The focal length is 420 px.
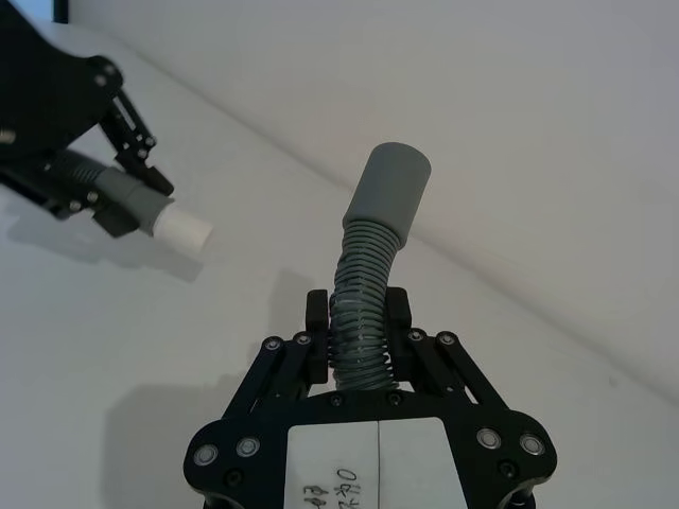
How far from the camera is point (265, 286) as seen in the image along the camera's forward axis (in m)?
0.344

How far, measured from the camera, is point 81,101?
0.181 m

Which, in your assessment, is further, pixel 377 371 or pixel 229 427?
pixel 377 371

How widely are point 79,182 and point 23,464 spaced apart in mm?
130

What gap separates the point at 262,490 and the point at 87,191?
0.531ft

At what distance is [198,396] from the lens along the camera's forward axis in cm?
24.3

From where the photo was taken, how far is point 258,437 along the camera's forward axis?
0.105 metres

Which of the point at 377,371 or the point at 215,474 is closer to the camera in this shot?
the point at 215,474

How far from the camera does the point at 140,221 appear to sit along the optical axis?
0.672ft

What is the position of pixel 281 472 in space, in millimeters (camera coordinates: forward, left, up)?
(97, 14, -51)

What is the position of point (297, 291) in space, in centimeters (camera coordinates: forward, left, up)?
(35.7, 3.8, -3.2)

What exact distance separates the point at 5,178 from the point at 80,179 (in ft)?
0.089

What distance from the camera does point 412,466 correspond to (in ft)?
0.319

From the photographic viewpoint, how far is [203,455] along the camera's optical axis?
0.101m

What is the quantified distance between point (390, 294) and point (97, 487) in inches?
6.39

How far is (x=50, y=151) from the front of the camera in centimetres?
17.9
